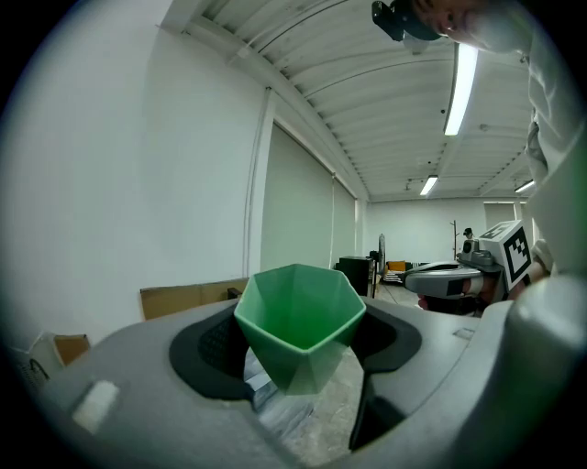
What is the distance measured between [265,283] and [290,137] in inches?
72.68

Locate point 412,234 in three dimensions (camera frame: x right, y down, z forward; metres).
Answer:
(3.734, 0.042, 3.629)

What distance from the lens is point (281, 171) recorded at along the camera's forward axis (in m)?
1.389

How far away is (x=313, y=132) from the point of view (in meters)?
1.558

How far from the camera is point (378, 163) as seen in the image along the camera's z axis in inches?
94.66

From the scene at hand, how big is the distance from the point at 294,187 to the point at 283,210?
0.352m

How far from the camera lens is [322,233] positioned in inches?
84.17

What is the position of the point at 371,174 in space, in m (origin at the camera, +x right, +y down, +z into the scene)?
(1.804, -1.385, 2.896)

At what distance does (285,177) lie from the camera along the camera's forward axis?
1.445 meters

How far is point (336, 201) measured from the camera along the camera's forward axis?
2.605m

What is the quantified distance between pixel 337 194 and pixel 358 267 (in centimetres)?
162.7

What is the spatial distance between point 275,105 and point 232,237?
4.081 feet

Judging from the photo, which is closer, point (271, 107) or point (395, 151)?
point (271, 107)

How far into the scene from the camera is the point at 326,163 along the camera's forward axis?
2.142 metres

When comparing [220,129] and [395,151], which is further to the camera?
[395,151]

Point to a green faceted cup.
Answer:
(297, 321)

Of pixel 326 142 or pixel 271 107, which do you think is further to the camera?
pixel 326 142

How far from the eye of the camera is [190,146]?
56.2 cm
